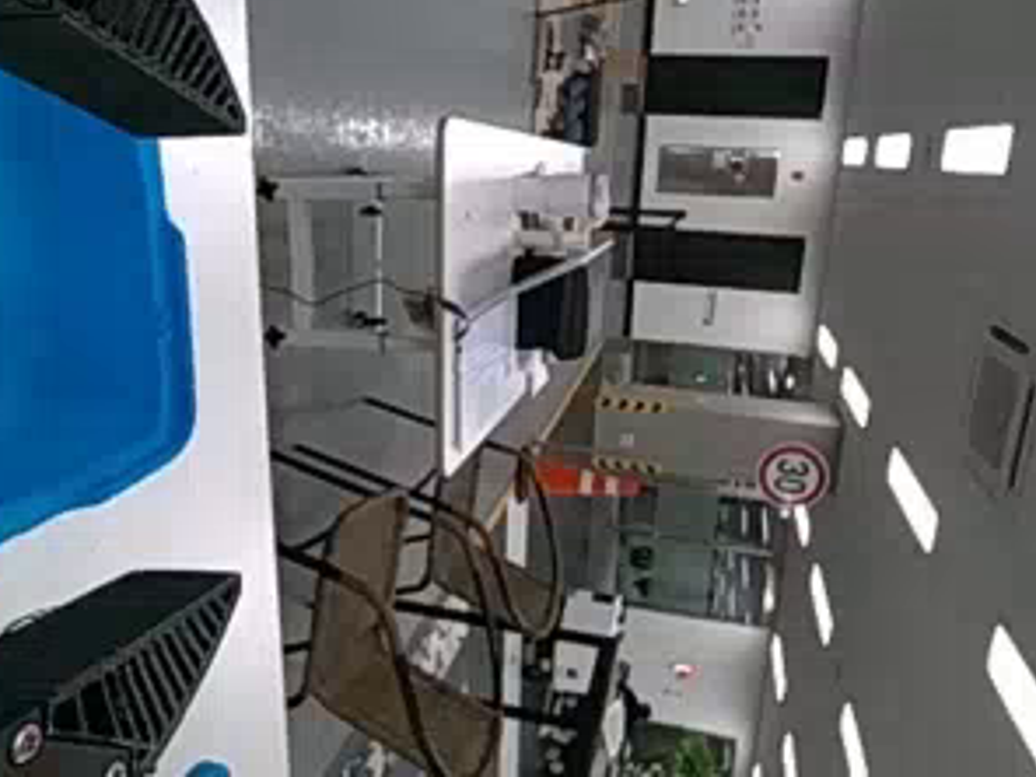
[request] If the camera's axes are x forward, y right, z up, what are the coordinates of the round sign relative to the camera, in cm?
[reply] (499.6, 178.5, -77.2)
